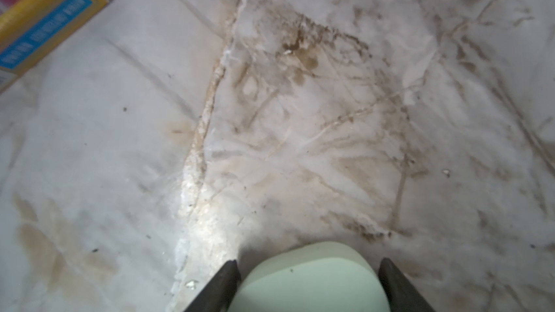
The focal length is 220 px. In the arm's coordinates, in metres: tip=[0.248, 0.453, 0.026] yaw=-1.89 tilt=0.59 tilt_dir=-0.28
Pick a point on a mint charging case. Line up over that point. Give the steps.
Mint charging case: pixel (305, 298)
Where the gripper would land: (306, 271)
Error right in the image ≈ 0.000 m
Error up in the image ≈ -0.001 m
Image right, in the arm's axes = (cos(yaw), sin(yaw)) = (cos(-1.89), sin(-1.89)) = (-0.314, -0.949)
Image up, in the arm's axes = (-sin(yaw), cos(yaw)) = (0.949, -0.314)
Move = error right × image right + error up × image up = 0.000 × (-0.314, -0.949) + (-0.001) × (0.949, -0.314) = (-0.001, 0.000) m
New position = tip + move = (0.248, 0.453) + (-0.001, 0.000) = (0.247, 0.453) m
Length of the move = √((-0.001)² + 0.000²) = 0.001 m
Lined up before the move (within 0.02 m)? 0.001 < 0.02, so yes
